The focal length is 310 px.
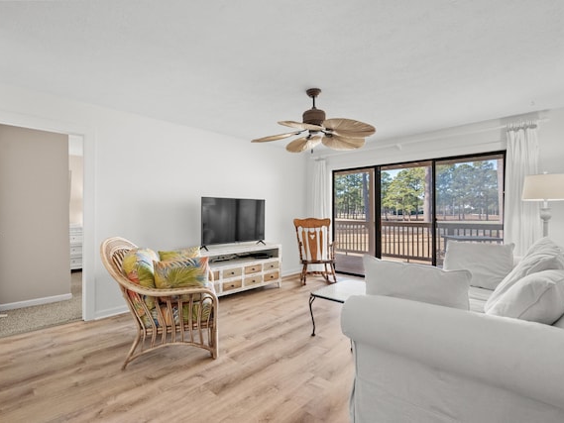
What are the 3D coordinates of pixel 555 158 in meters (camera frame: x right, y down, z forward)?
(3.14, -0.60, 3.50)

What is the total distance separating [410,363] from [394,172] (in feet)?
13.6

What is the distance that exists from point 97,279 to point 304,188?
3.80 m

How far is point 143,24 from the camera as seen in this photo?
1933 mm

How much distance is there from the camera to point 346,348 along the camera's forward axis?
2.58m

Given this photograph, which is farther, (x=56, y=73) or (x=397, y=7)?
(x=56, y=73)

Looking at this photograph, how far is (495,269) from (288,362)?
212 cm

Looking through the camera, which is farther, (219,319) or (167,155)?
(167,155)

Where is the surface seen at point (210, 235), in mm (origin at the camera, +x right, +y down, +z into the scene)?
(-981, 328, 4193)

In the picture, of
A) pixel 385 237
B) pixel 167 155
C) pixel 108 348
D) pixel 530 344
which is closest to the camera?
pixel 530 344

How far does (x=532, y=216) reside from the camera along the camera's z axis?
11.6 ft

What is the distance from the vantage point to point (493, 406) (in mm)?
1099

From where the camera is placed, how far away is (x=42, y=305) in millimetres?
3801

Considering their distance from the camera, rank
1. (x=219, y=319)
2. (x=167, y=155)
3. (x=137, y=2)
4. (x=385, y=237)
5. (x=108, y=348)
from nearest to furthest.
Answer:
(x=137, y=2) → (x=108, y=348) → (x=219, y=319) → (x=167, y=155) → (x=385, y=237)

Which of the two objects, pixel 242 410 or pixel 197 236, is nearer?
pixel 242 410

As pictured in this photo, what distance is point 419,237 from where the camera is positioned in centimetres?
480

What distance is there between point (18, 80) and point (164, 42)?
1.69 meters

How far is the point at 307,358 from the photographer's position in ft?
7.89

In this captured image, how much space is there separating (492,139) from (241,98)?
10.7ft

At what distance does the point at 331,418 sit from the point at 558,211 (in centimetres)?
359

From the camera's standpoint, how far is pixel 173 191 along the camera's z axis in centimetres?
405

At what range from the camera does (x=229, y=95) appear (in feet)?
10.2

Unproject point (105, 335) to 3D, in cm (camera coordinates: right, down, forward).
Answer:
(-167, 117, 288)
